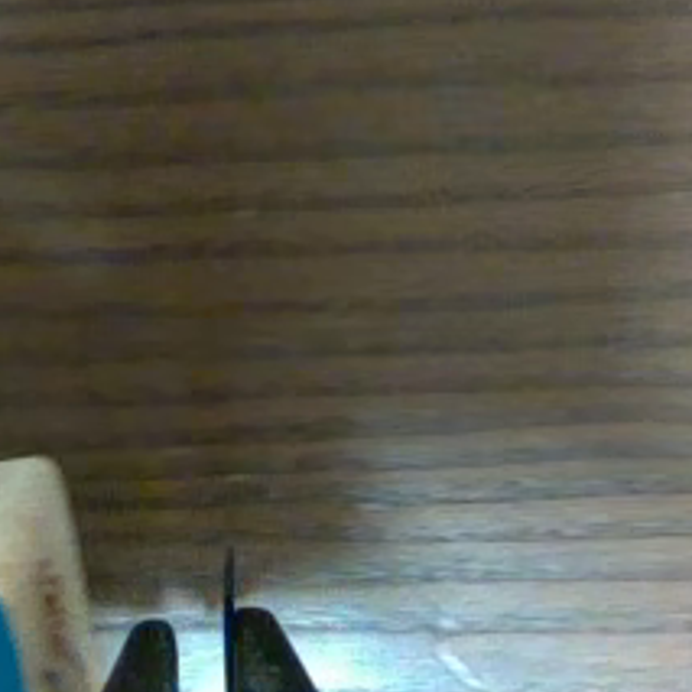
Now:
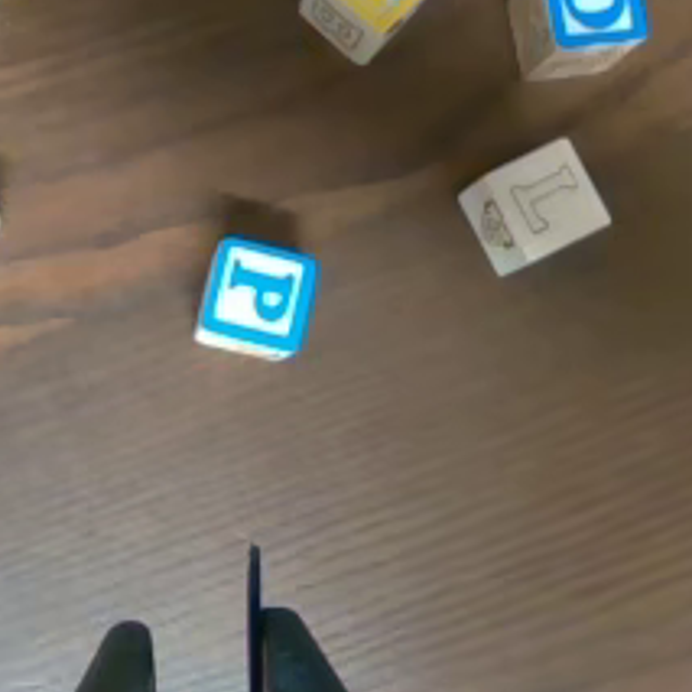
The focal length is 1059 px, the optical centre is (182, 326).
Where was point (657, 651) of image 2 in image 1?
out of view
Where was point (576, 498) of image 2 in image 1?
out of view
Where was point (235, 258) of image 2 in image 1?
out of view
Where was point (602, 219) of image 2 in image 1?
out of view
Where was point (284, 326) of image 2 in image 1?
out of view
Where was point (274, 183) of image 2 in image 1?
out of view
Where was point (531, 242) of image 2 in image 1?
out of view
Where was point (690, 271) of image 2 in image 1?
out of view
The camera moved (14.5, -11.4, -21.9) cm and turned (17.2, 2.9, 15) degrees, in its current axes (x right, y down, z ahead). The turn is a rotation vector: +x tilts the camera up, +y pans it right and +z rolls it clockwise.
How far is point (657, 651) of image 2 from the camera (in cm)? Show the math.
Match in image 1: out of view, so can't triangulate
Depth ≈ 34.1 cm
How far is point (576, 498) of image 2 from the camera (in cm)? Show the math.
Match in image 1: out of view, so can't triangulate
Depth ≈ 34.6 cm
